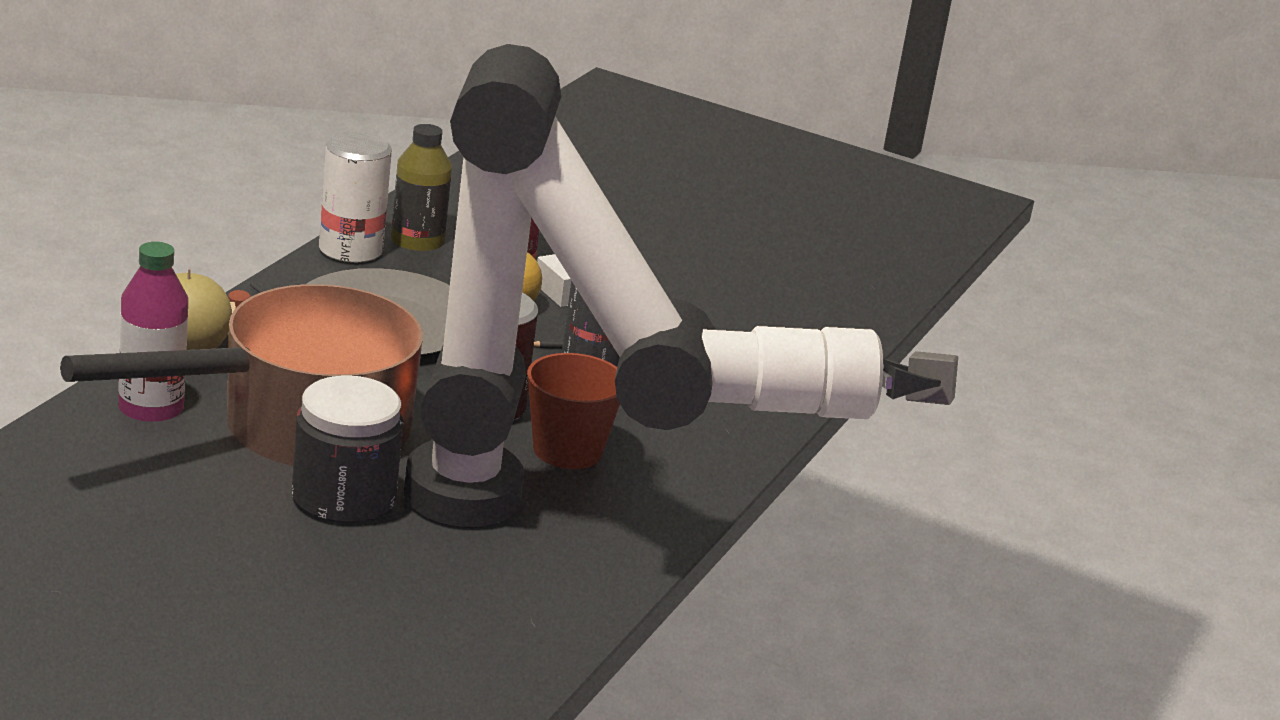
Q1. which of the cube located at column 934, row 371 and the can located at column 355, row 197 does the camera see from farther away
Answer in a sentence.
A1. The can is deeper.

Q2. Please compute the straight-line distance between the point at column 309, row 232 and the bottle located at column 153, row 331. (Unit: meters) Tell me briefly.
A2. Straight line: 2.44 meters.

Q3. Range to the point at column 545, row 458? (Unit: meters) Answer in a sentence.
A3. The point at column 545, row 458 sits about 2.10 meters away.

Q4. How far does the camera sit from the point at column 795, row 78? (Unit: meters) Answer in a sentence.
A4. That's 5.06 meters.

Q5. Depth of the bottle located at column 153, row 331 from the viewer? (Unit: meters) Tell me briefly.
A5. Estimated at 2.03 meters.

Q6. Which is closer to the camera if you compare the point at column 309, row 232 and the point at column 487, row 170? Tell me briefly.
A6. The point at column 487, row 170, it seems.

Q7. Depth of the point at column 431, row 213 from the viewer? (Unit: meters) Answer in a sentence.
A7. It's roughly 2.42 meters from the lens.

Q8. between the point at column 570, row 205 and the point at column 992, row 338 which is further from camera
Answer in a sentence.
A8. It's the point at column 992, row 338.

